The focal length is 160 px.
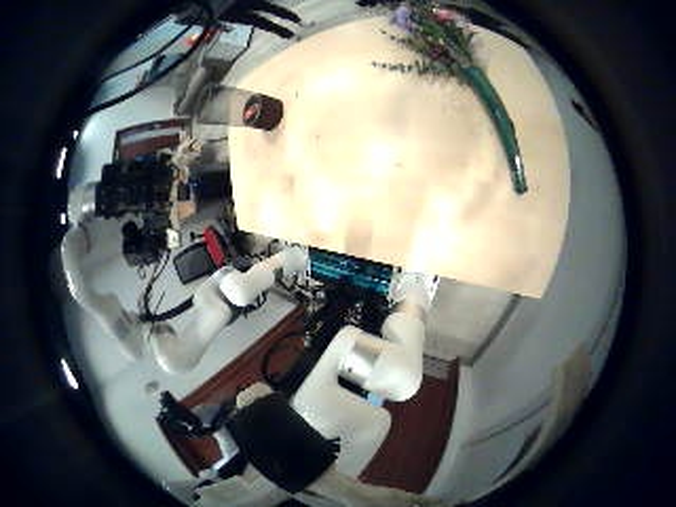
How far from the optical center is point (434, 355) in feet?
3.969

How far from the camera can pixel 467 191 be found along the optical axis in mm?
252

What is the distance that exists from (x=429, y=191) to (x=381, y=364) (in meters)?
0.339

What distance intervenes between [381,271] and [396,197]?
230 millimetres

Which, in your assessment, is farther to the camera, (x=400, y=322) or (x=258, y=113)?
(x=258, y=113)

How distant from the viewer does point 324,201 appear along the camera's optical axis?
1.457 ft

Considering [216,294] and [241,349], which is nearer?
[216,294]

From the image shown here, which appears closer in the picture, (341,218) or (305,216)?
(341,218)

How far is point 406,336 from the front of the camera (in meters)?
0.247

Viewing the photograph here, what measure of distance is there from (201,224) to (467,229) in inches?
118.07

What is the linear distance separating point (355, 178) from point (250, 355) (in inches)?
66.85

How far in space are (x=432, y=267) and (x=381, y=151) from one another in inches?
11.75

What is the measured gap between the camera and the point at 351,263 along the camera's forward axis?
1.739 ft

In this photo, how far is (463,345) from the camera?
1.003 m

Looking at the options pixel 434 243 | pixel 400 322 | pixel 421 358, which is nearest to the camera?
pixel 421 358

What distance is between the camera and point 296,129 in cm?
39.9

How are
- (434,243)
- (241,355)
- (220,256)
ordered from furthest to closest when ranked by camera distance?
(220,256)
(241,355)
(434,243)

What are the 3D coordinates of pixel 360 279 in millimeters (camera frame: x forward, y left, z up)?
(534, -90, -104)

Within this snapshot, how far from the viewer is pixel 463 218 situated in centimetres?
27.5

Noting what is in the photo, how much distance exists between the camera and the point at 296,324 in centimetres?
176.1

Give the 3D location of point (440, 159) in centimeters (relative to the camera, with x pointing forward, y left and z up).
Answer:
(25.9, -21.9, 18.5)

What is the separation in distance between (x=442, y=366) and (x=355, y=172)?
182.8 centimetres

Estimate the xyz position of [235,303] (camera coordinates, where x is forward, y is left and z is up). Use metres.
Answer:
(0.408, 0.288, -0.157)
